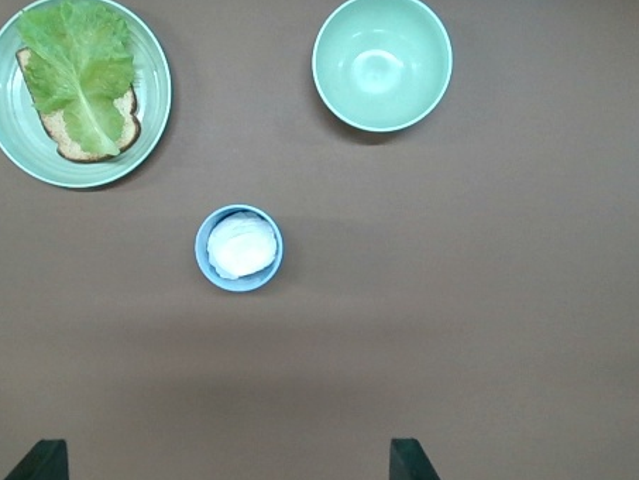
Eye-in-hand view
Operator: With pixel columns counted from the left edge, is the centre column minus the green plate at pixel <11, 117>'s column positive or negative?
Robot: positive
Operator: Which side of centre, left or right, is the only one the part of the green plate at pixel <11, 117> is present in?
Robot: left
